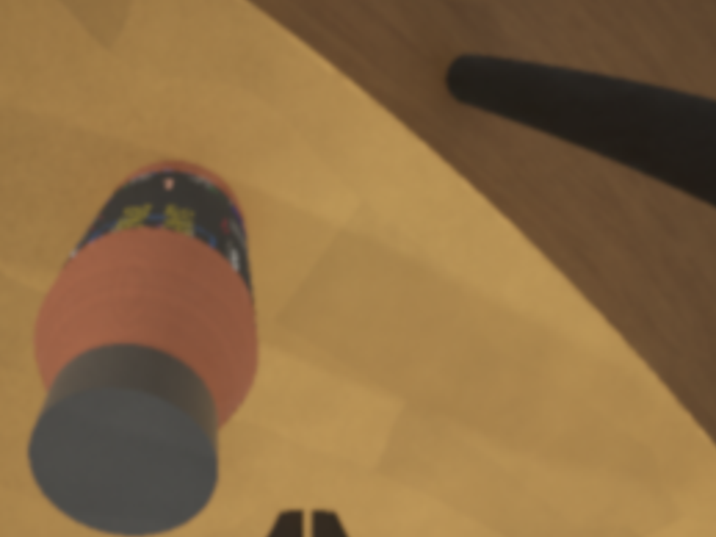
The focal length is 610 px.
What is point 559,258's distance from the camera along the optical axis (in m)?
1.156

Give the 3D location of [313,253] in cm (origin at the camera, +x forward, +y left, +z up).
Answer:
(20.0, 1.5, 0.5)

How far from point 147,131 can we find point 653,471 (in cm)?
28.6

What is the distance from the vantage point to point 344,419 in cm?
22.7

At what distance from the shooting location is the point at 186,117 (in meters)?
0.175

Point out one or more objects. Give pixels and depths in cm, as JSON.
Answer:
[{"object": "bottle", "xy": [145, 352], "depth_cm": 8.8}]

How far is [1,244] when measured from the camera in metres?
0.175

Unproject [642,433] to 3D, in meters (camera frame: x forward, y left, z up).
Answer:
(0.267, -0.141, -0.077)

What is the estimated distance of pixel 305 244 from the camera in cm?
19.8

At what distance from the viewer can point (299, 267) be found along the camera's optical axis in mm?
200

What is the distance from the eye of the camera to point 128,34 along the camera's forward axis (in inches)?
6.36

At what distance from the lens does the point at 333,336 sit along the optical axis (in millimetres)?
213
